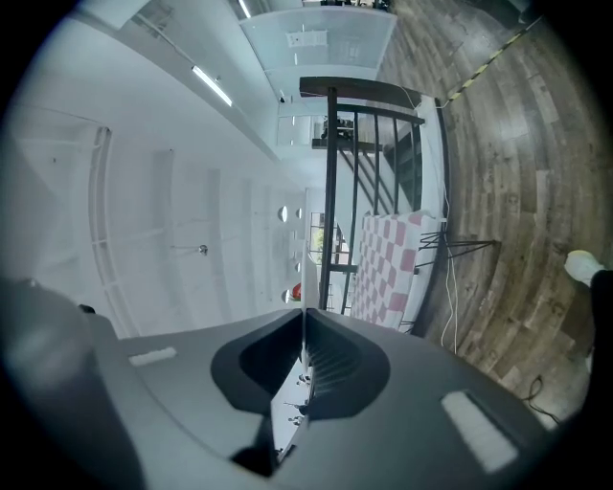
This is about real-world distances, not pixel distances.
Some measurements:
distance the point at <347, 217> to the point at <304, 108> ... 3542 millimetres.
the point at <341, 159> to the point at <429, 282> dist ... 2492 millimetres.
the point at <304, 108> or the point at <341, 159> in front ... The point at <341, 159>.
